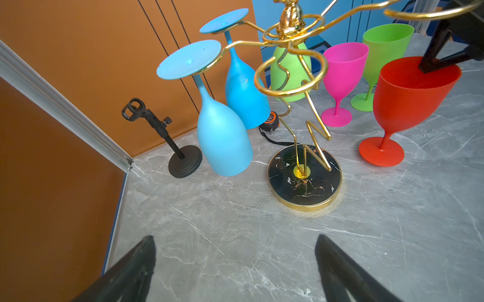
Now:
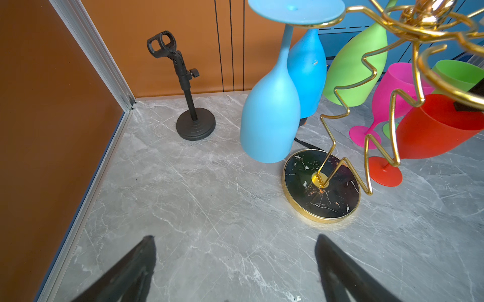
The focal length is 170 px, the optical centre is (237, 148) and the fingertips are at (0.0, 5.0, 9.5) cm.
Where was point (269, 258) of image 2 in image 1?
[272, 261]
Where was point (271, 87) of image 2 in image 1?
[206, 116]
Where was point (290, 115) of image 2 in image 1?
[232, 130]
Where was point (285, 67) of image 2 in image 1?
[209, 98]
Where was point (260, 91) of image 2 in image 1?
[201, 122]
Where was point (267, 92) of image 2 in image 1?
[205, 121]
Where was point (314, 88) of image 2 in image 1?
[256, 99]
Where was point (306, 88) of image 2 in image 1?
[250, 101]
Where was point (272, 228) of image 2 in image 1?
[270, 231]
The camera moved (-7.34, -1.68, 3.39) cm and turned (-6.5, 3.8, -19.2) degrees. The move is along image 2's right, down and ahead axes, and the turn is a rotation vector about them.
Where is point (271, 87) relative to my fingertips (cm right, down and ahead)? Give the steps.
In image 1: (206, 116)
Lens distortion: small
Without the rotation = (206, 116) rotated by (6.5, -3.8, 19.2) degrees = (209, 84)
Shift in x = 209 − 271 = -62 px
Pixels from centre = 209 − 237 = -28 px
Depth = (focal length × move right − pixels from centre × move ahead) / shift = (170 × (-7.34) − (-28) × 3.39) / (-62) = (-1247.8 − (-94.92)) / (-62) = -1152.88 / (-62) = 18.6 cm
Right of the camera ≈ 3.7 cm
Down from the camera ≈ -6.3 cm
Offset = (right, down, depth) − fingertips = (3.7, -6.3, 18.6) − (0.0, 5.0, 9.5) = (3.7, -11.3, 9.1) cm
Between the fingers? no
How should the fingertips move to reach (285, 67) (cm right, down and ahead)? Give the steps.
In image 1: (209, 98)
Lens distortion: small
Without the rotation = (209, 98) rotated by (6.5, -3.8, 19.2) degrees = (218, 67)
Shift in x = 218 − 285 = -67 px
Pixels from centre = 218 − 237 = -19 px
Depth = (focal length × move right − pixels from centre × move ahead) / shift = (170 × (-7.34) − (-19) × 3.39) / (-67) = (-1247.8 − (-64.41)) / (-67) = -1183.39 / (-67) = 17.7 cm
Right of the camera ≈ 5.1 cm
Down from the camera ≈ -8.0 cm
Offset = (right, down, depth) − fingertips = (5.1, -8.0, 17.7) − (0.0, 5.0, 9.5) = (5.1, -13.0, 8.2) cm
Between the fingers? no
